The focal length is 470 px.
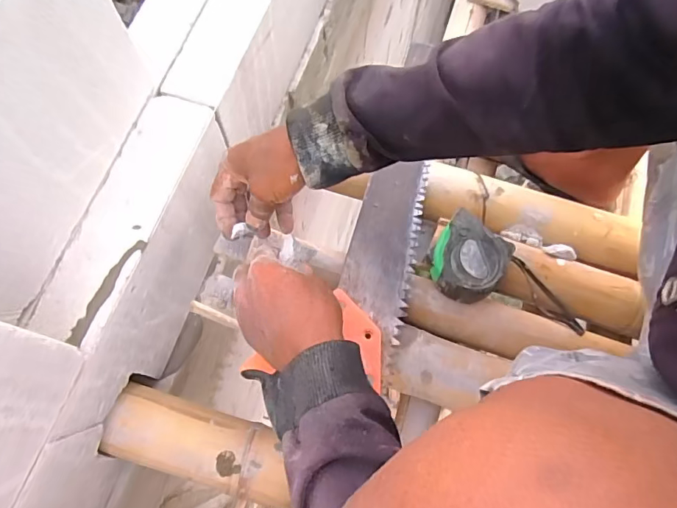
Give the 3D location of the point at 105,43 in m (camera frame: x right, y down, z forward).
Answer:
(-0.225, -0.203, 0.456)

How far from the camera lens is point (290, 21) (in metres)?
0.756

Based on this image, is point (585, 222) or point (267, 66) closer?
point (585, 222)

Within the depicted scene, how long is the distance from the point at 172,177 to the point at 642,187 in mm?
556

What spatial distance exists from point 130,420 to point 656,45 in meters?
0.591

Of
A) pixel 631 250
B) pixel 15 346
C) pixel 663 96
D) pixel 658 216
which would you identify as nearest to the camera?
pixel 663 96

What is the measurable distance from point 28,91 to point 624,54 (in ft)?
1.417

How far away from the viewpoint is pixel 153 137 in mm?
535

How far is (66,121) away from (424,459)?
456mm

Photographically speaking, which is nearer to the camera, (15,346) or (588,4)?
(588,4)

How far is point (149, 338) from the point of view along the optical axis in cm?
55.9

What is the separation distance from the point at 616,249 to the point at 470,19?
412mm

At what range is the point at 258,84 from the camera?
2.175 ft

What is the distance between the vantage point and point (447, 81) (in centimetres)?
33.5

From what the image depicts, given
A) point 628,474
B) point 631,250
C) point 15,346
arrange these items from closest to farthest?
point 628,474 < point 15,346 < point 631,250

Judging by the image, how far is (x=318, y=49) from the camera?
901mm

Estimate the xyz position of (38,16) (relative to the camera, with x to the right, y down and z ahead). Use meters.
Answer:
(-0.239, -0.189, 0.376)

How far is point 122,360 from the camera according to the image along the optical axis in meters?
0.514

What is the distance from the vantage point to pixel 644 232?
395mm

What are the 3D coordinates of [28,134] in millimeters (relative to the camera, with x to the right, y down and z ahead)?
(-262, -101, 399)

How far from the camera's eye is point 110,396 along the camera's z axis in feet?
1.697

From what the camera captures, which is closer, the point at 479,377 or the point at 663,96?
the point at 663,96

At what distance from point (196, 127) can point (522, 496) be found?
20.45 inches
